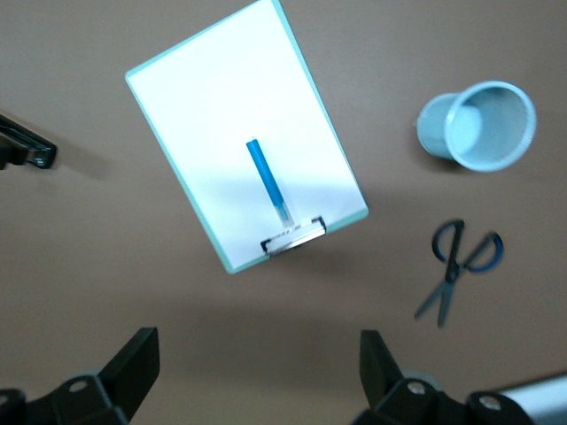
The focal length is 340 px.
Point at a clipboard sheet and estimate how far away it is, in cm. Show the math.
Position in the image: (235, 84)
Endpoints: (173, 169), (321, 104)
Size in pixels = sqrt((321 - 173)**2 + (169 - 104)**2) = 162 px
Physical size ~ 22.1 cm
Depth = focal length * physical size / size in pixels = 340 * 22.1 / 162 = 46.4 cm
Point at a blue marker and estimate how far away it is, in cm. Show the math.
Position in the image: (270, 185)
Endpoints: (250, 140), (289, 226)
Size in pixels = sqrt((289 - 250)**2 + (226 - 140)**2) = 94 px
Physical size ~ 12.8 cm
Depth = focal length * physical size / size in pixels = 340 * 12.8 / 94 = 46.3 cm
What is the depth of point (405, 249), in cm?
48.6
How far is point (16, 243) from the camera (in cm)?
51.4
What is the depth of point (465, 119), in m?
0.438
